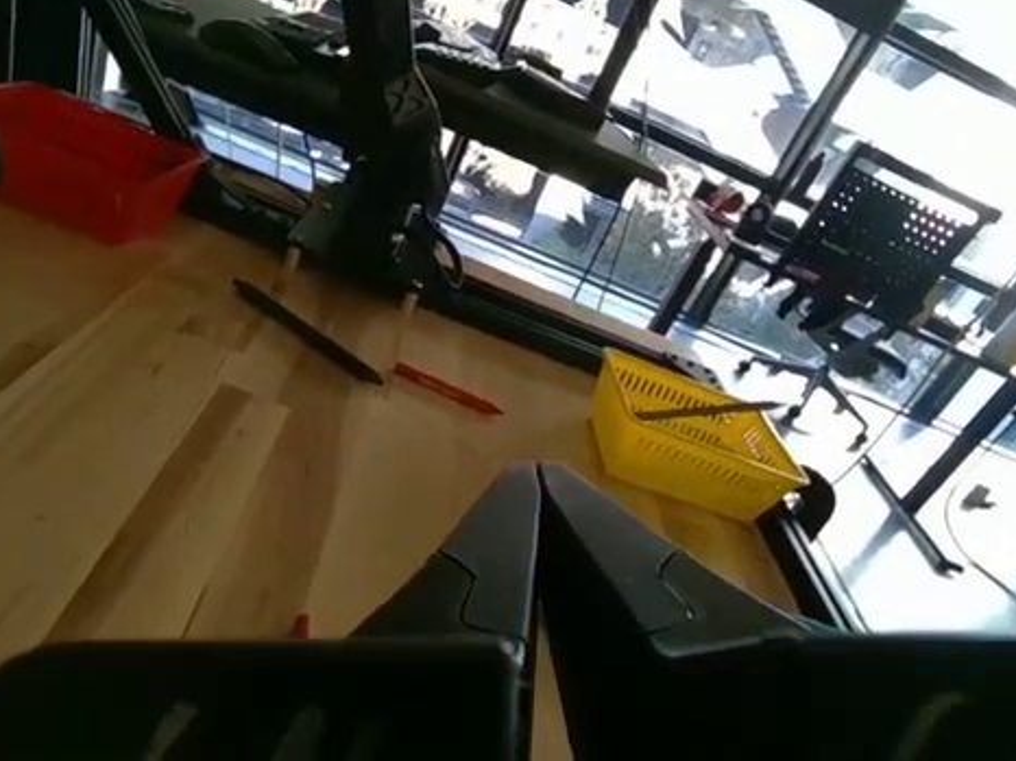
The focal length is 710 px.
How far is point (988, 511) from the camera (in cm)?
332.3
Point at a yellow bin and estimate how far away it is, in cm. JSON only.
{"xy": [711, 458], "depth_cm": 50.3}
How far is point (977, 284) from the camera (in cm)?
344.3
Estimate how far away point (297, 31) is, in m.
1.016
